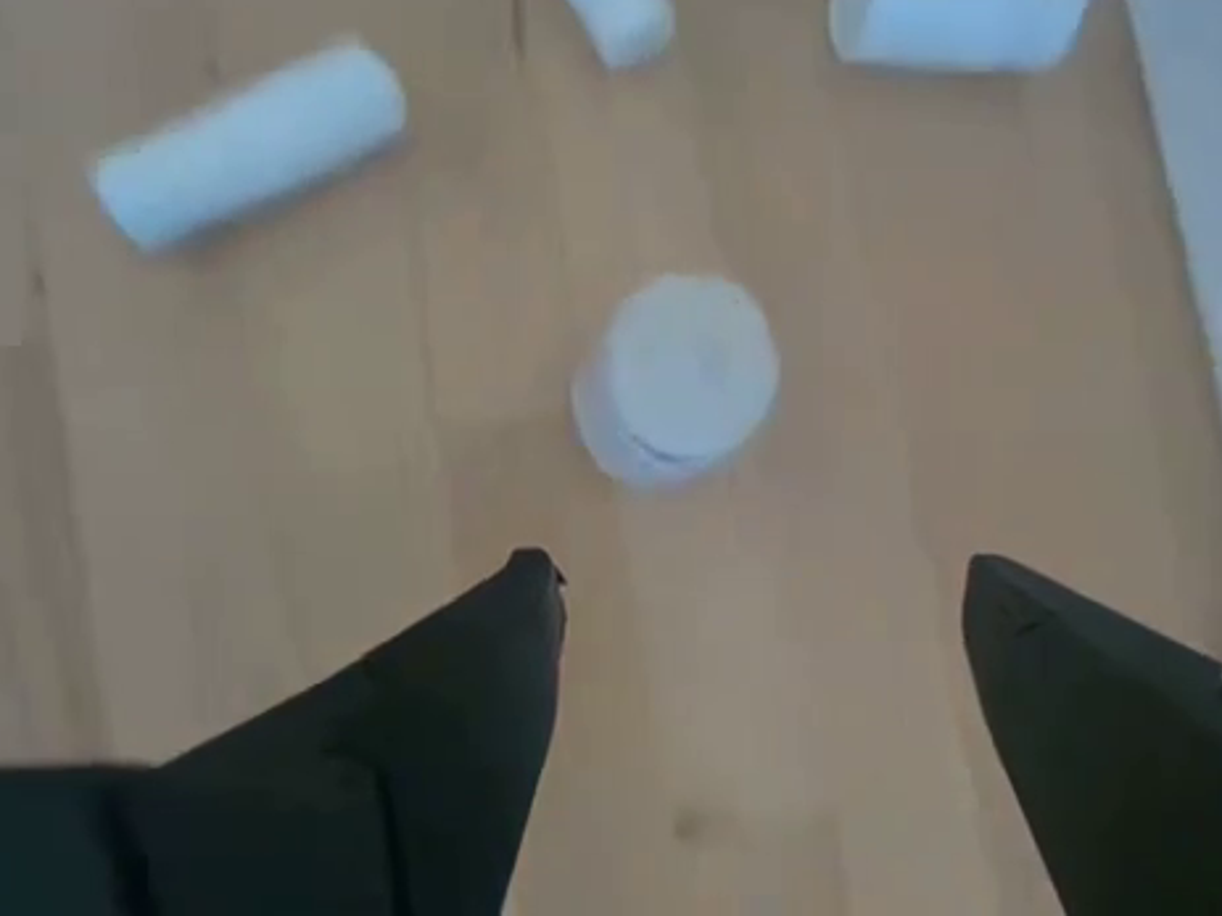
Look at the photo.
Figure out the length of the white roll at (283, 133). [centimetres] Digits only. 8.1
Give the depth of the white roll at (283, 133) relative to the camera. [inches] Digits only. 8.8
